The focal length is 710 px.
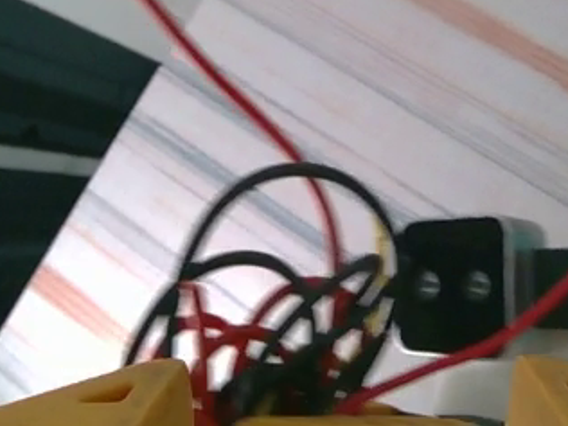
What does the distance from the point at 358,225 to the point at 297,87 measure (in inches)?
6.86

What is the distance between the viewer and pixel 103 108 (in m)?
2.99

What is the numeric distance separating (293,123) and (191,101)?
5.11 inches

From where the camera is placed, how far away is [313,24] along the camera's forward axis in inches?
31.54

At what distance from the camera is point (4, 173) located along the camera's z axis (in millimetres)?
2703

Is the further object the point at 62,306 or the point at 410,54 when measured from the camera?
the point at 62,306

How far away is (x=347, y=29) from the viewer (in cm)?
78.9

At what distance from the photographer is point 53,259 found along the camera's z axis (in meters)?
0.89

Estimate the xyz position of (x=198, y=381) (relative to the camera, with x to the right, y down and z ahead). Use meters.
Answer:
(-0.016, 0.032, 0.140)

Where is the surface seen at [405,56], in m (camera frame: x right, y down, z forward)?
(0.136, -0.174, 0.770)

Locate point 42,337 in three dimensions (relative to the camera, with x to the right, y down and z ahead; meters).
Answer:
(-0.287, 0.146, 0.895)

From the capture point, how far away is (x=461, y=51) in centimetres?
75.2

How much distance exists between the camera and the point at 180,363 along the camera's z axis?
9.2cm

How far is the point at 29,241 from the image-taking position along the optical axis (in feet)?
9.75

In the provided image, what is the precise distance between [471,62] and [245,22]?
0.27 meters

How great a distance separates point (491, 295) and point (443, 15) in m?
0.61

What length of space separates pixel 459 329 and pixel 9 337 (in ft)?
2.64

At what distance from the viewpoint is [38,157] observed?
2807 millimetres

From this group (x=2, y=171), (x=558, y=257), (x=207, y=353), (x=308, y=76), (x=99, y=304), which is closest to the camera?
(x=207, y=353)

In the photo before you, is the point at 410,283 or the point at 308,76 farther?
the point at 308,76

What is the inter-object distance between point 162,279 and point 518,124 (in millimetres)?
440

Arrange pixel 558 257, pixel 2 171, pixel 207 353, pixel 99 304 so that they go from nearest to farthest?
pixel 207 353
pixel 558 257
pixel 99 304
pixel 2 171

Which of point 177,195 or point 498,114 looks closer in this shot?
point 498,114
